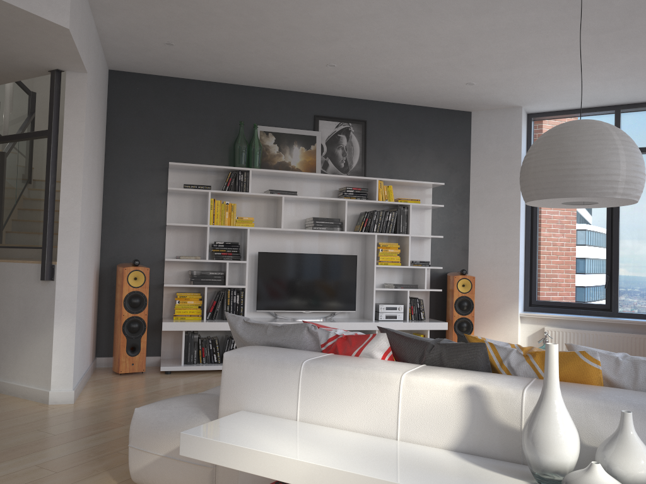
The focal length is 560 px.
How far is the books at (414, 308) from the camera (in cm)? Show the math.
Endpoints: (413, 297), (413, 320)
Physical size ~ 26.0 cm
Size in pixels = 320 - 297 = 23 px
Depth = focal length * physical size / size in pixels = 560 * 26.0 / 23 = 633.0 cm
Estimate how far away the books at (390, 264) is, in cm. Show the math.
Endpoints: (376, 263), (401, 264)
Physical size ~ 27.7 cm
Size in pixels = sqrt((401 - 376)**2 + (264 - 263)**2) = 25 px
Depth = focal length * physical size / size in pixels = 560 * 27.7 / 25 = 620.5 cm
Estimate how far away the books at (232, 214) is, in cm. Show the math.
Endpoints: (233, 203), (233, 226)
Physical size ~ 23.3 cm
Size in pixels = 226 - 203 = 23 px
Depth = focal length * physical size / size in pixels = 560 * 23.3 / 23 = 567.3 cm
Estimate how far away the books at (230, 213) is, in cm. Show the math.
Endpoints: (230, 203), (229, 225)
Physical size ~ 23.3 cm
Size in pixels = sqrt((230 - 229)**2 + (225 - 203)**2) = 22 px
Depth = focal length * physical size / size in pixels = 560 * 23.3 / 22 = 593.1 cm
